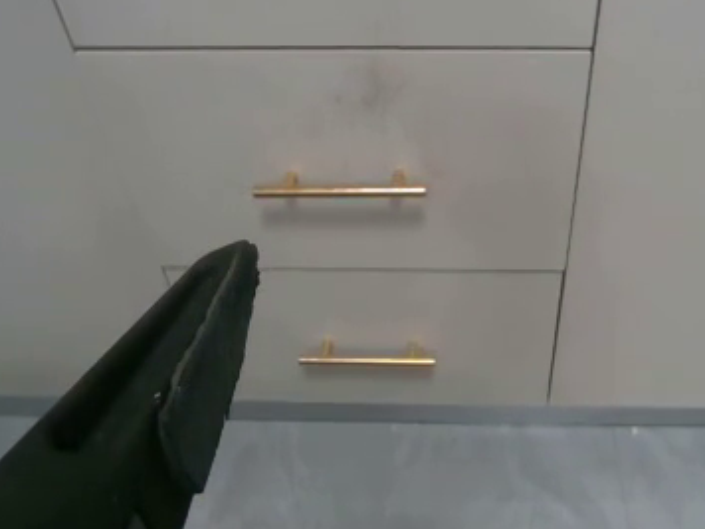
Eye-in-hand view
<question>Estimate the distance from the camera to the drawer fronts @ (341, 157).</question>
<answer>It's about 57.4 centimetres away.</answer>
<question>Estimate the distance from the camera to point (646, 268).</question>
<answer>It's about 61.2 centimetres away.</answer>
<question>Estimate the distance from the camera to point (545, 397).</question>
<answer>It's about 77.5 centimetres away.</answer>
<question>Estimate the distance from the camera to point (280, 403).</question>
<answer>It's about 89.6 centimetres away.</answer>
